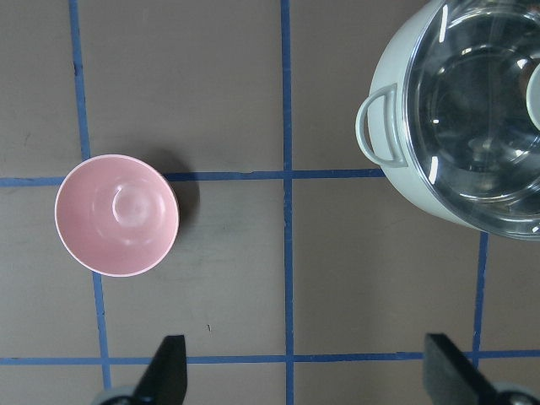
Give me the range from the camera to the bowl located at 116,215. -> 46.9 cm.
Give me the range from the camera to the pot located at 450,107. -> 40.5 cm.
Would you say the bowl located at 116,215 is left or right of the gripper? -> Left, I think.
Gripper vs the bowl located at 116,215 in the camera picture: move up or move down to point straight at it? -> Camera frame says up.
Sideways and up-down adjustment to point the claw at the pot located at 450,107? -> It needs 17.3 cm right and 13.1 cm up.
